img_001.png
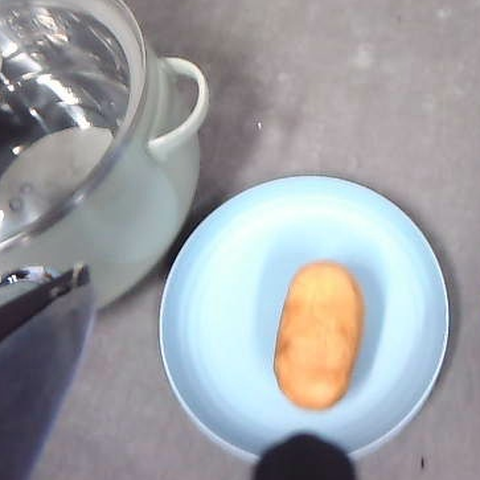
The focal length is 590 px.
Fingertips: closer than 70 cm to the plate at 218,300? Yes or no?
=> Yes
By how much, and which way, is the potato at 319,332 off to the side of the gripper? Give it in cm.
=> 1.6 right
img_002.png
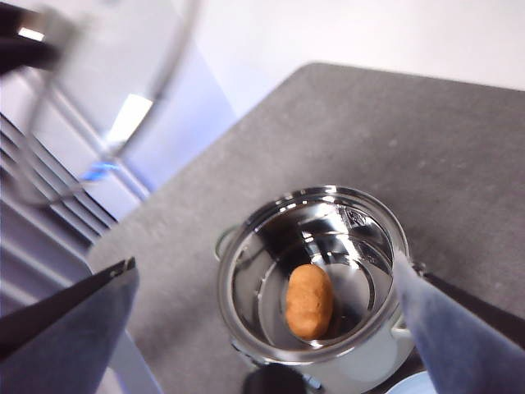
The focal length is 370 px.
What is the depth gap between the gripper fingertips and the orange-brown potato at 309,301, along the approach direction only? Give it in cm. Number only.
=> 24.9
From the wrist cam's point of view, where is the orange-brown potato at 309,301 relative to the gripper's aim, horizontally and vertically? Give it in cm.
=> 4.9 right, then 20.4 down
